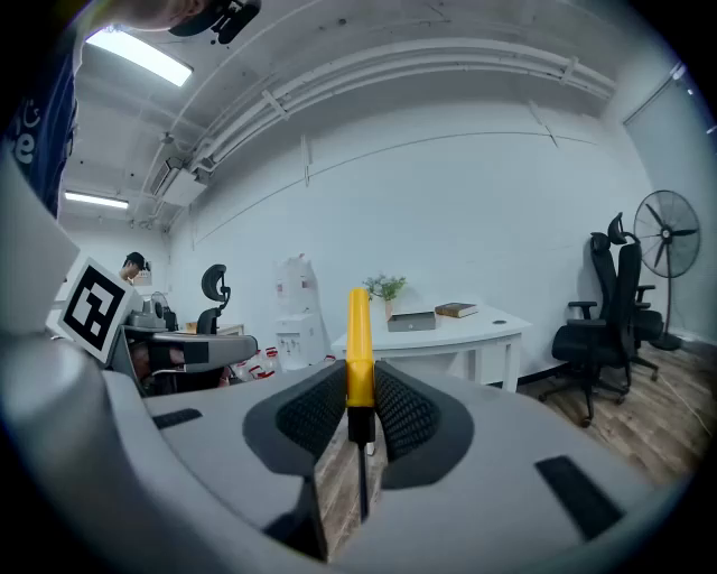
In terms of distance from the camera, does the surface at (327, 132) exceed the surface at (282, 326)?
Yes
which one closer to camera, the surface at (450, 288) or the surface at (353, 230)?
surface at (450, 288)
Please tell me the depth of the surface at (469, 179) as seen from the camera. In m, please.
1.10
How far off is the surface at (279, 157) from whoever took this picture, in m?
1.72
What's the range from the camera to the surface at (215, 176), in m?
2.25
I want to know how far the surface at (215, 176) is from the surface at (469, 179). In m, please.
3.89
